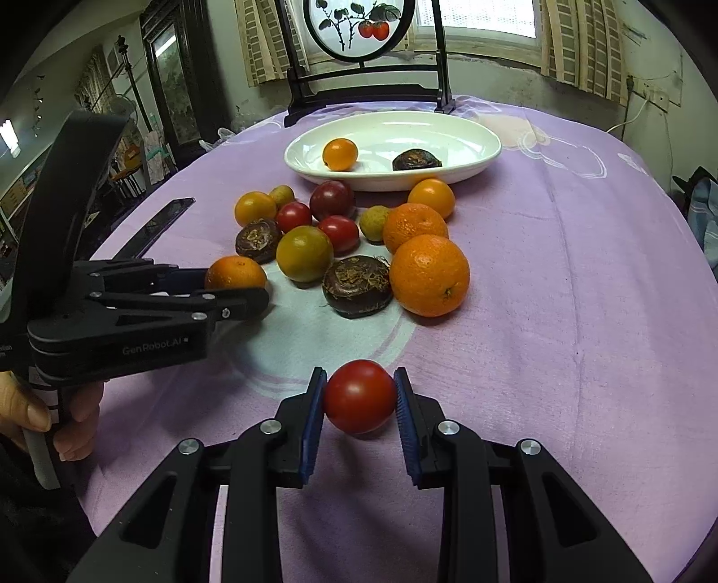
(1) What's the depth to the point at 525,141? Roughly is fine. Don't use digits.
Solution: Three hundred two millimetres.
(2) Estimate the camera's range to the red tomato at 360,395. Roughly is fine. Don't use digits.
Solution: One hundred millimetres.
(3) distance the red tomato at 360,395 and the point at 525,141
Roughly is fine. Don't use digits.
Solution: Four hundred twenty millimetres.
